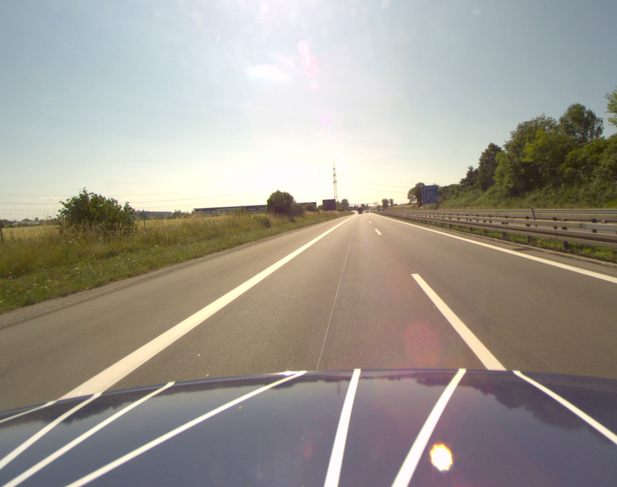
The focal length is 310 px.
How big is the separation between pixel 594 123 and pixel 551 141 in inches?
222

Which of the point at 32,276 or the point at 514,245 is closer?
the point at 32,276

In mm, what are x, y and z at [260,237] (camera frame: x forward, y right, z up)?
(21082, -2892, 437)

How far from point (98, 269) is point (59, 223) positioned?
3.89 metres

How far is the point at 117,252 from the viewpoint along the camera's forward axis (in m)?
12.5

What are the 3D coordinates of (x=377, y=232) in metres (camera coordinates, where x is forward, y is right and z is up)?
(20.72, 4.84, 0.75)

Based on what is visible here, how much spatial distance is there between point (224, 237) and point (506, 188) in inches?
1858

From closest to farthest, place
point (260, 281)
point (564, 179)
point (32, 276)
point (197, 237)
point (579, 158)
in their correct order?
point (260, 281) → point (32, 276) → point (197, 237) → point (579, 158) → point (564, 179)

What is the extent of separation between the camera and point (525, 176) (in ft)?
143

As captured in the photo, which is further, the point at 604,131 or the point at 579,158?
the point at 604,131

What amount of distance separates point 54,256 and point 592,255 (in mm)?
15003

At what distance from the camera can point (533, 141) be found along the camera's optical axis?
1538 inches

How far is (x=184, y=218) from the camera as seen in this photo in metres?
20.5

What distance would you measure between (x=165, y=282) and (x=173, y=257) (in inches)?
124

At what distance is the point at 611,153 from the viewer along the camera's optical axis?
26886mm

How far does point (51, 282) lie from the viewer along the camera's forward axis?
9.39m

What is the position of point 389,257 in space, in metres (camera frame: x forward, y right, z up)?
(10.25, 2.81, -0.46)

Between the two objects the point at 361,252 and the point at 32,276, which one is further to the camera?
the point at 361,252

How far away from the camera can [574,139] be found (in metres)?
34.1

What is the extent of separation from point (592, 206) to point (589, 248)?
97.9 feet

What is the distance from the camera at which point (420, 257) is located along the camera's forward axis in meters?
9.74

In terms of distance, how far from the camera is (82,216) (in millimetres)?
12923

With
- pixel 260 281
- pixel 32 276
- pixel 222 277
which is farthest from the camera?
pixel 32 276
